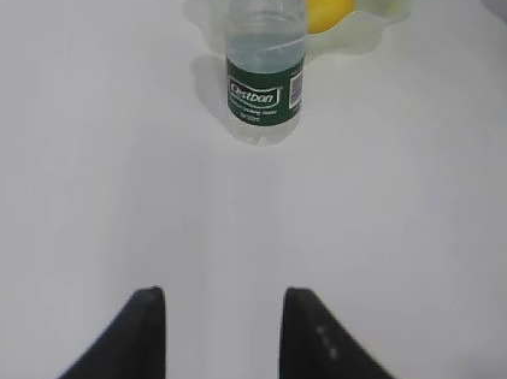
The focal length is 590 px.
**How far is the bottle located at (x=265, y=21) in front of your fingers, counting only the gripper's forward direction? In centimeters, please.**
30.5 centimeters

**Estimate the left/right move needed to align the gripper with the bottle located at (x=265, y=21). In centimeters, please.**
right 3.4 centimeters

